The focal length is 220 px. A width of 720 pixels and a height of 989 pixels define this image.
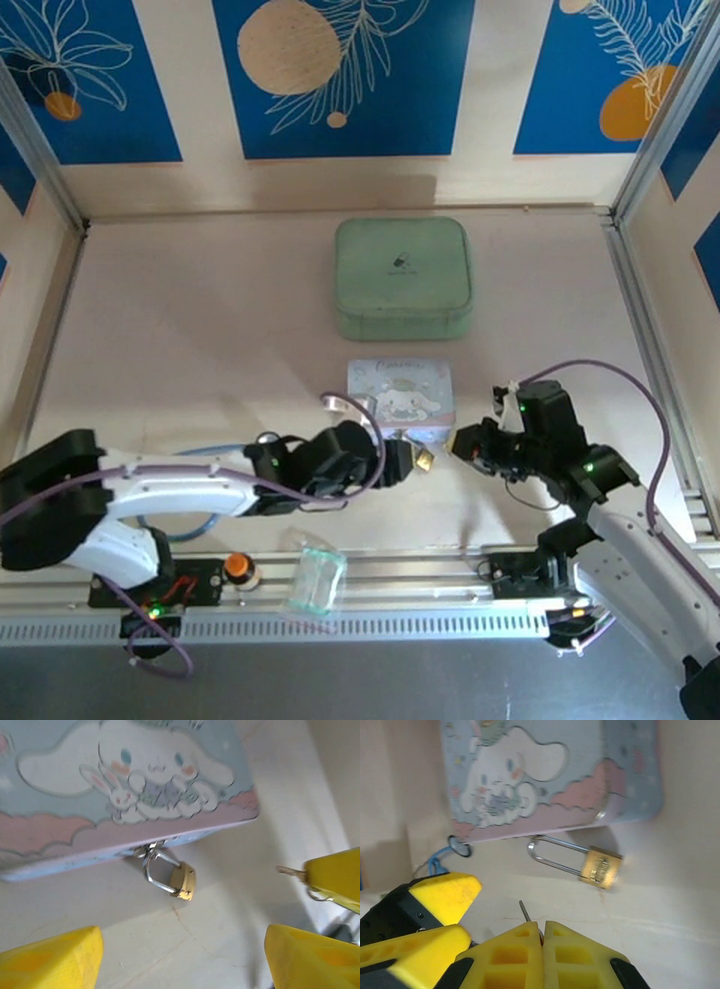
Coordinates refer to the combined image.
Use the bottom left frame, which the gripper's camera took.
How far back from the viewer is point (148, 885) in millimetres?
188

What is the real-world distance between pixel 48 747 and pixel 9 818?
0.036 m

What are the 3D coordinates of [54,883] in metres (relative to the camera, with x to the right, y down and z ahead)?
(-0.085, 0.020, 0.150)

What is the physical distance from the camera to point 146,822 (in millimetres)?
114

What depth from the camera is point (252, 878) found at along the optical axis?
0.263 metres

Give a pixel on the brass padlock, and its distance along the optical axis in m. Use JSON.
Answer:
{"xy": [183, 880], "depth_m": 0.182}

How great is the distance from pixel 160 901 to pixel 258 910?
0.128 metres

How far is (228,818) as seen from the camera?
149 mm

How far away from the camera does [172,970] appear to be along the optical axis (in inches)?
7.25

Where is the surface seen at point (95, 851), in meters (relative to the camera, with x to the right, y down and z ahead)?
(-0.037, -0.001, 0.098)

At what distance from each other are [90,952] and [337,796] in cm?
55.5

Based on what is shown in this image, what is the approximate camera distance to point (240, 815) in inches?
6.15

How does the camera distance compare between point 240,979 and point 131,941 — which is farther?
point 240,979

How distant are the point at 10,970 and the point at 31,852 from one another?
0.041m

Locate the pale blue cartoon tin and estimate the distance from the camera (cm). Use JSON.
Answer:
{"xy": [67, 803], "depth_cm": 9.5}

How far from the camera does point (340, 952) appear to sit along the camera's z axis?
0.069 meters

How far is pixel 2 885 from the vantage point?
13.5cm

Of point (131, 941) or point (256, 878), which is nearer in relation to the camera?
point (131, 941)

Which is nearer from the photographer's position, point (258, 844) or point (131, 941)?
point (131, 941)
